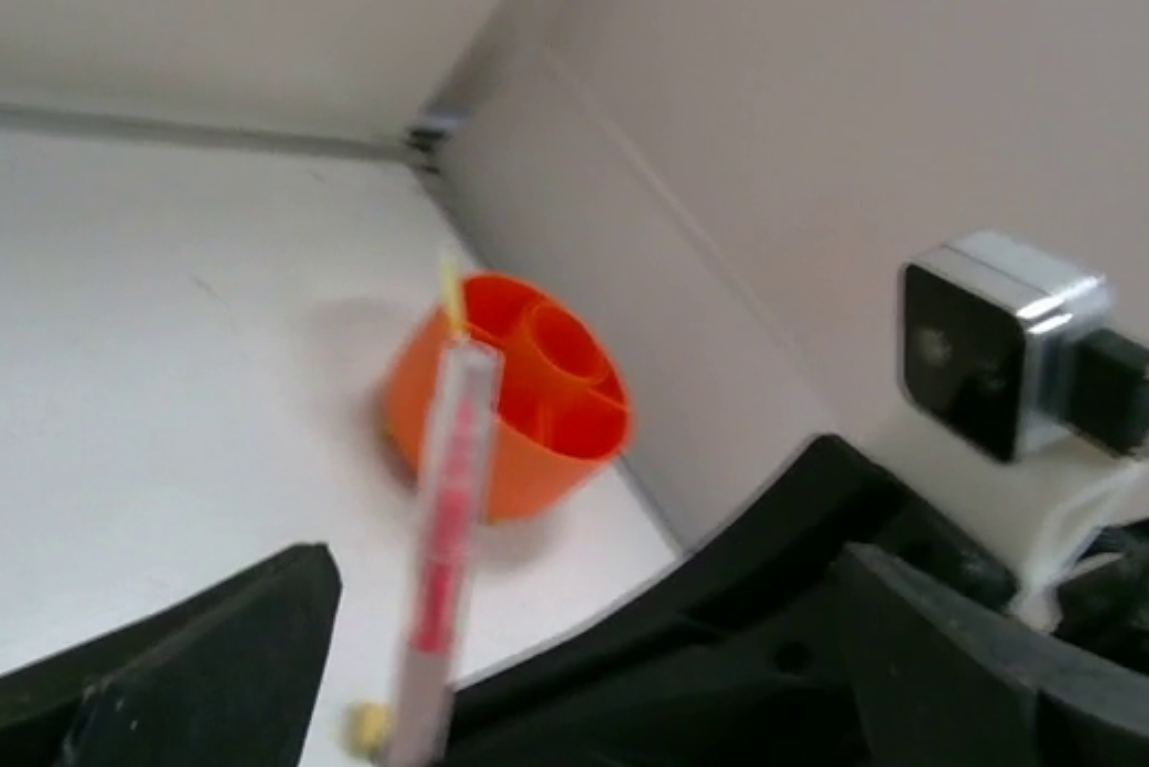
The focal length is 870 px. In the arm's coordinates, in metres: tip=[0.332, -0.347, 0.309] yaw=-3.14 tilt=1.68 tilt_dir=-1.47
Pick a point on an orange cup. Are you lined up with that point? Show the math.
Orange cup: at (564, 410)
Spot straight below the gripper: (449, 674)
Gap right in the picture ≈ 0.127 m
Gap up in the picture ≈ 0.332 m
Picture right, in the arm's axes = (cos(yaw), sin(yaw)) = (cos(-3.14), sin(-3.14)) = (-1.000, -0.002)
Picture up, in the arm's axes = (-sin(yaw), cos(yaw)) = (0.002, -1.000)
Move = gap right * picture right + gap up * picture up = 0.127 * (-1.000, -0.002) + 0.332 * (0.002, -1.000) = (-0.126, -0.332) m
Goal = tip + move = (0.332, -0.347) + (-0.126, -0.332) = (0.206, -0.679) m
Length of the move = sqrt((-0.126)^2 + (-0.332)^2) = 0.355 m
Lined up (within 0.02 m)? 0.355 >= 0.02, so no
